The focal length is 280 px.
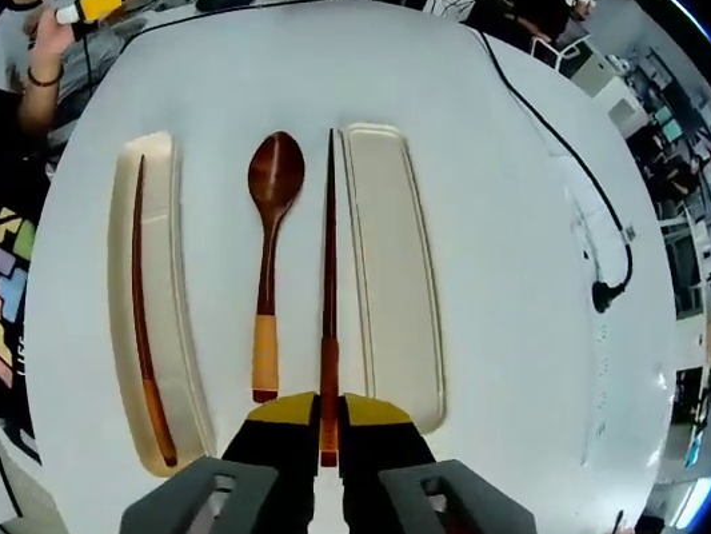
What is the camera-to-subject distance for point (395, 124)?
0.754 ft

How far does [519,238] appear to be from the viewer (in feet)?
0.74

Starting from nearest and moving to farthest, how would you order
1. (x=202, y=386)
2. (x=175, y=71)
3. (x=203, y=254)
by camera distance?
(x=202, y=386) → (x=203, y=254) → (x=175, y=71)

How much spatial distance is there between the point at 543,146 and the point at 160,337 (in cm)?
44.9

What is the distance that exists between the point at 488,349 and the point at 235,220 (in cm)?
20.5

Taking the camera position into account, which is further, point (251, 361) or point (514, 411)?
point (514, 411)

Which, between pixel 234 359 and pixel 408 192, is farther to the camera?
pixel 408 192

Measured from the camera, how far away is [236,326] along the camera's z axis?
158 millimetres

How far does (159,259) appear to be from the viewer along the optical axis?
0.16m

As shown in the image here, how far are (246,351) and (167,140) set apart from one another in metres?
0.17

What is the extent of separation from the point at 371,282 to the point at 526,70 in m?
0.54

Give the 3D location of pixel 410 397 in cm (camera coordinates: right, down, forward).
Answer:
(3.7, 8.4, 16.8)

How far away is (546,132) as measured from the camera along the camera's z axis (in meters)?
0.30

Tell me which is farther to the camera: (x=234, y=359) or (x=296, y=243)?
(x=296, y=243)

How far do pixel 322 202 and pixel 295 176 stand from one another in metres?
0.03

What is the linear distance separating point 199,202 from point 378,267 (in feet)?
0.44

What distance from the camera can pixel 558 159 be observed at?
0.29 m

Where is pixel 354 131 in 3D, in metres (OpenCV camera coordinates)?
(0.001, -0.113, 0.216)

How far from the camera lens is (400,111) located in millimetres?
237

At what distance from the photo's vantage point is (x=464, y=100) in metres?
0.27

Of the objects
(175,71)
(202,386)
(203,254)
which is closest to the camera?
(202,386)

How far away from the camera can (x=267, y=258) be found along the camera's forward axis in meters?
0.17

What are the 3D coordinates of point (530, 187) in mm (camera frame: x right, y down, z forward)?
(188, -83, 251)
